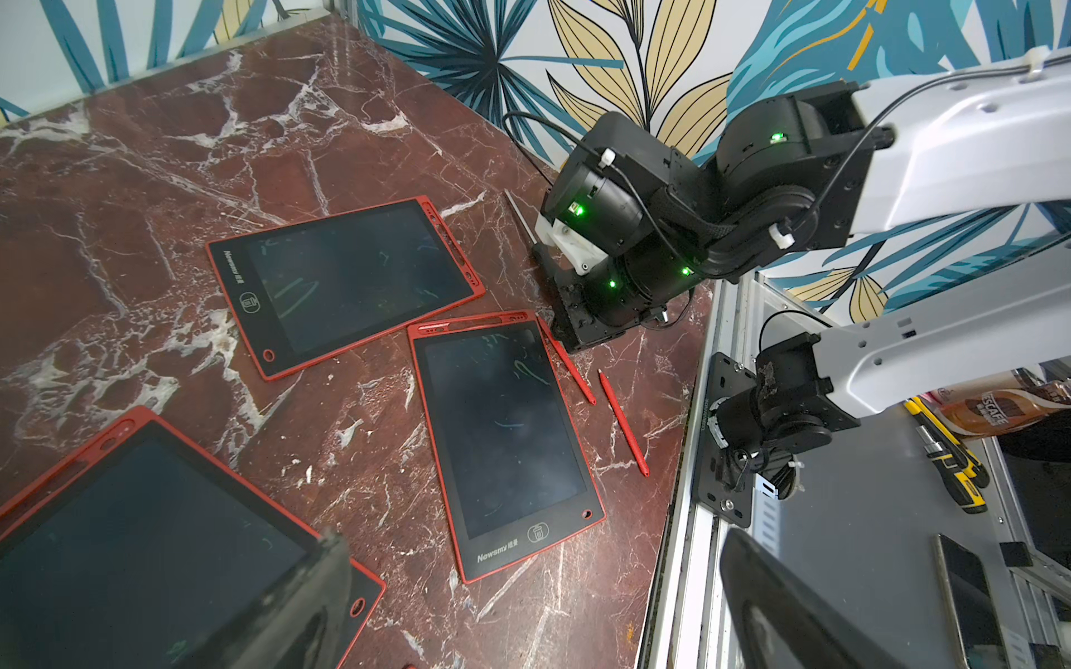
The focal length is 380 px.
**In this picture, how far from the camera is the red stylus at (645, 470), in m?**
0.402 metres

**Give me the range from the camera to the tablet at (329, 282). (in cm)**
37.0 centimetres

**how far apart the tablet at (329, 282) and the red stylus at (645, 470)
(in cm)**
37.2 centimetres

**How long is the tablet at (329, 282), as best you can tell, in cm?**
22.3 centimetres

